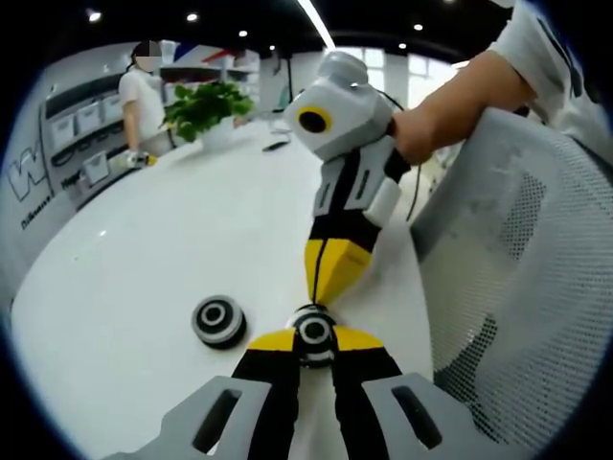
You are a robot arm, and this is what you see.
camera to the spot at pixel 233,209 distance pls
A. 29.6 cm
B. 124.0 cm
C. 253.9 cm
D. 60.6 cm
A

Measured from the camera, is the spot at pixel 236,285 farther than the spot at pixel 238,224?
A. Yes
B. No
B

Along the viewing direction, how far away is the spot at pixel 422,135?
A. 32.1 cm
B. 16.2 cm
B

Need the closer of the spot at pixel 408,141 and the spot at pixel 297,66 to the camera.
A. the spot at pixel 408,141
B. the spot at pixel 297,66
A

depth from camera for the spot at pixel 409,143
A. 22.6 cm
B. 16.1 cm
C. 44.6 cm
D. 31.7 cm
B

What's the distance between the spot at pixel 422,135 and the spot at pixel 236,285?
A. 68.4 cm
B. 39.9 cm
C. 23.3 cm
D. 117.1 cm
C

